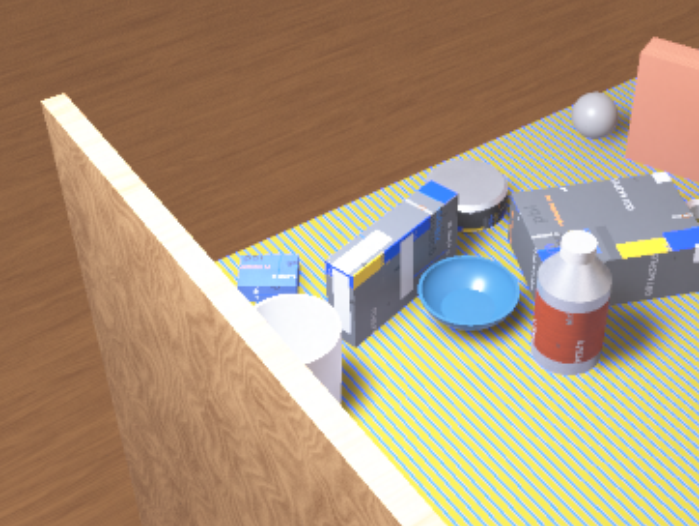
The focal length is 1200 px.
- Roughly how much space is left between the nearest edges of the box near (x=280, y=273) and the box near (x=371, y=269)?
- approx. 5.0 cm
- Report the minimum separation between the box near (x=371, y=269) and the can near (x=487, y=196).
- approx. 3.3 cm
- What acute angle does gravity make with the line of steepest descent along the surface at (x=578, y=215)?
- approx. 90 deg
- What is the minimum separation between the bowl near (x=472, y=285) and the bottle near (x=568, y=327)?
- approx. 2.1 cm
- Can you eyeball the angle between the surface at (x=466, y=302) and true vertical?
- approx. 90 deg
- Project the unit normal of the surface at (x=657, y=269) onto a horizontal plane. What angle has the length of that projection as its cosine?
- approx. 0 deg
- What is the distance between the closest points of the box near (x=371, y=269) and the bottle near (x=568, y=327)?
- approx. 11.5 cm
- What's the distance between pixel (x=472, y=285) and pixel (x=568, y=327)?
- approx. 14.0 cm
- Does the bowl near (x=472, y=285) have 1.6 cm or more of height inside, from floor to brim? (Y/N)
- Y
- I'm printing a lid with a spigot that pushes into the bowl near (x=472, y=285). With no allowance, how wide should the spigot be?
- approx. 8.7 cm
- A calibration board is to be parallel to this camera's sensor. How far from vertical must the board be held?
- approx. 42 deg
